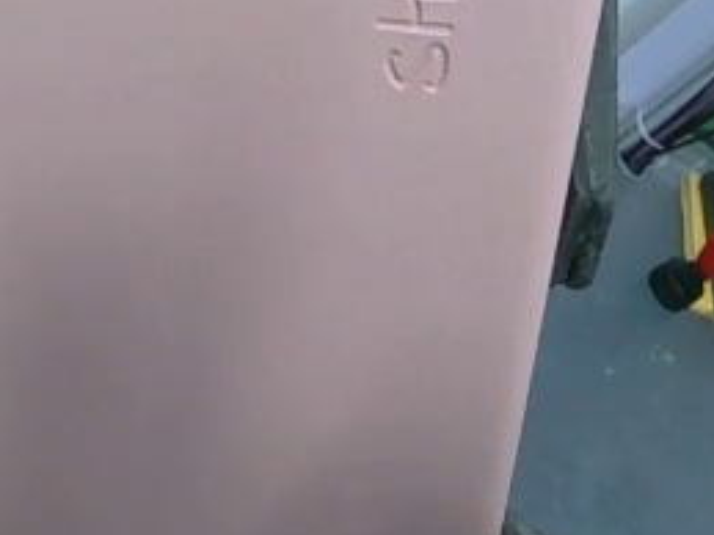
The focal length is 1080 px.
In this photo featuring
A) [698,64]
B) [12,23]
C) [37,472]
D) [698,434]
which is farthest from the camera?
[698,64]

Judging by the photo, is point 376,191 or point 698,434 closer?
point 376,191

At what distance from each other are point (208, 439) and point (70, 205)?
2.8 centimetres

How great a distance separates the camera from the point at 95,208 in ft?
0.315

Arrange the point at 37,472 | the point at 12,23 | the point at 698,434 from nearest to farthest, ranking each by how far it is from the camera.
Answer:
the point at 12,23, the point at 37,472, the point at 698,434

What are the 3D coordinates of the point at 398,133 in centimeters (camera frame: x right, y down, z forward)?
(0.3, -1.1, 9.4)

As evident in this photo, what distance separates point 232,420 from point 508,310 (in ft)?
0.096

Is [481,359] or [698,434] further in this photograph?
[698,434]

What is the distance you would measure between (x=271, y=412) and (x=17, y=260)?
2.9cm

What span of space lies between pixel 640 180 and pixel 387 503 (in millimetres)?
891

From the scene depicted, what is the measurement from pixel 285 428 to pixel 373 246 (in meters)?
0.022

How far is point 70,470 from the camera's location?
0.357 feet

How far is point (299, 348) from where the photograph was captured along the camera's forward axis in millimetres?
103

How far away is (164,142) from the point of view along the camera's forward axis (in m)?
0.094

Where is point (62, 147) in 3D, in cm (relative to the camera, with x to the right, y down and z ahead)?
(-2.6, -1.0, 9.4)

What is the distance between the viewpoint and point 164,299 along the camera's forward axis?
10.0 cm

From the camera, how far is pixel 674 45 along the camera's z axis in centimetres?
92.0

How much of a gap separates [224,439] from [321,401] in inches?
0.43

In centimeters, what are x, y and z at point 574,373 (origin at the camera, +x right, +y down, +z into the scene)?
(15.5, 7.7, 77.9)

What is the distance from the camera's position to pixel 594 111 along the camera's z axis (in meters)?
0.109

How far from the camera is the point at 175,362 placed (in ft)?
0.338

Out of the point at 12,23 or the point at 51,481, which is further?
the point at 51,481

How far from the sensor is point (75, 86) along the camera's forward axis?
0.299ft
